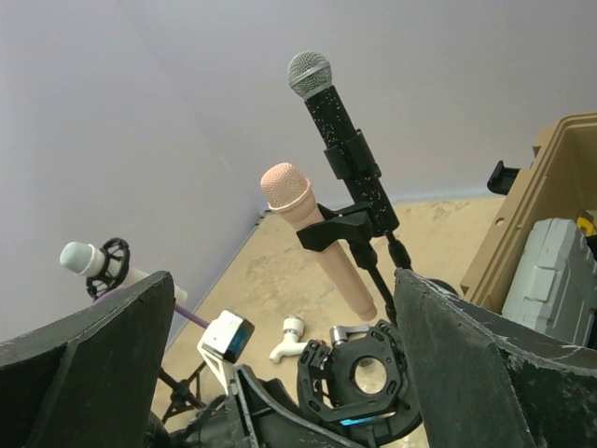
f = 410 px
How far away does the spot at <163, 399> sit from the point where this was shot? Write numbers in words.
seventy-nine centimetres
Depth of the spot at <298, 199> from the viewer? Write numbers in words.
forty-one centimetres
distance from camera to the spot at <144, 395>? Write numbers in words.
twelve centimetres
